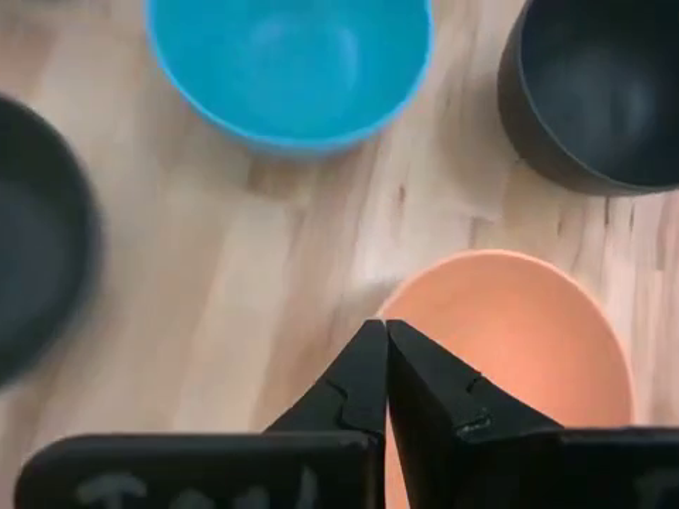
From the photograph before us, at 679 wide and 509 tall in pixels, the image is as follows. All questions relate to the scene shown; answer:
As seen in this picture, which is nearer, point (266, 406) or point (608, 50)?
point (266, 406)

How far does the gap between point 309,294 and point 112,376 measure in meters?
0.124

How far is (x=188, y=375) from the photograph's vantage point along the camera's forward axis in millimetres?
270

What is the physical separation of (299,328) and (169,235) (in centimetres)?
9.9

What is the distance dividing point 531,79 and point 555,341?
0.183m

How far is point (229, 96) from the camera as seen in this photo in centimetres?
29.0

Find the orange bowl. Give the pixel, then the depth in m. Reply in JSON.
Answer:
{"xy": [507, 352], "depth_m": 0.288}

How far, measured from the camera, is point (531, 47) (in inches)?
12.22

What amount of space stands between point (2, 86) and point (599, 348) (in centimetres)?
38.4

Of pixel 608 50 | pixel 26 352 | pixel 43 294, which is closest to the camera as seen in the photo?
pixel 26 352

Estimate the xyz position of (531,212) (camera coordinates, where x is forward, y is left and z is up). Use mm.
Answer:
(327, -137, 30)

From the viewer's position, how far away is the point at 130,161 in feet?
0.941

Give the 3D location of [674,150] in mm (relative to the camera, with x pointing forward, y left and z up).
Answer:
(294, -216, 67)

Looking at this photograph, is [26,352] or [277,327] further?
[277,327]

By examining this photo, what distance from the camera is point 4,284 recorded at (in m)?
0.250

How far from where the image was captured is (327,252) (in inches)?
11.71

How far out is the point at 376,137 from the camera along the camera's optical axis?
0.318 metres

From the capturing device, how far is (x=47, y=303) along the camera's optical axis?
0.824 feet
